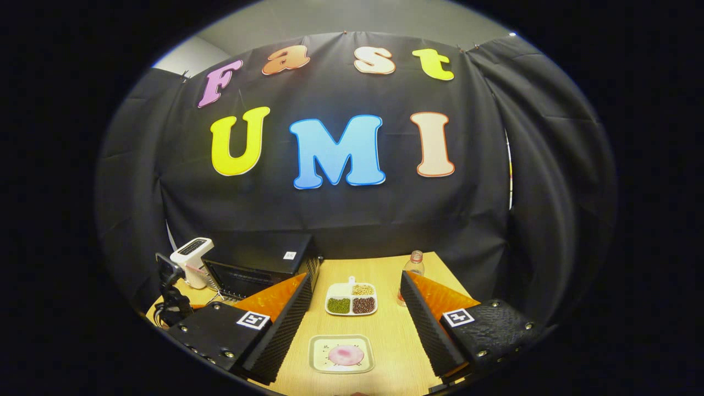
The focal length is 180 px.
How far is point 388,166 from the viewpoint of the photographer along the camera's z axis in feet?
2.00

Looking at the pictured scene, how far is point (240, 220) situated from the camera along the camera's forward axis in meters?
0.63

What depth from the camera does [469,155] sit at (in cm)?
58.5

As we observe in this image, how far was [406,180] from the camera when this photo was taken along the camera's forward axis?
619 mm

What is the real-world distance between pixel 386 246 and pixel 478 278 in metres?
0.56

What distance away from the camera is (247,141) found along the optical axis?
56.1 centimetres

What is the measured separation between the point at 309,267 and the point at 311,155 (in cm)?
42.4

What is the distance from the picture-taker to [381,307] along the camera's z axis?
0.42m

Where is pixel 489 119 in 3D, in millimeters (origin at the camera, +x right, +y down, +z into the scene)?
(603, -412, 516)

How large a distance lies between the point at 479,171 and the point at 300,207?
74.4cm

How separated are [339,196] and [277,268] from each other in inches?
14.10

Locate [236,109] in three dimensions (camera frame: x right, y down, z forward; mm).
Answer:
(-496, -447, 524)

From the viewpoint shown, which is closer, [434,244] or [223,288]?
[223,288]

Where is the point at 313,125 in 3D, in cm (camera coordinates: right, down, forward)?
(-14.2, -31.1, 56.9)

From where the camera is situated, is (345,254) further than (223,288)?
Yes

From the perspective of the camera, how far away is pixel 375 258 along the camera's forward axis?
2.280ft

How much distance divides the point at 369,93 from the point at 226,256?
2.618ft

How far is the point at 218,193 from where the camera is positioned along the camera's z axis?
0.60 m

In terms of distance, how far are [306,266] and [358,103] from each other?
647 millimetres

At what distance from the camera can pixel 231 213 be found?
622 millimetres

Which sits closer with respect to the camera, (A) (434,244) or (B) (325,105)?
(B) (325,105)
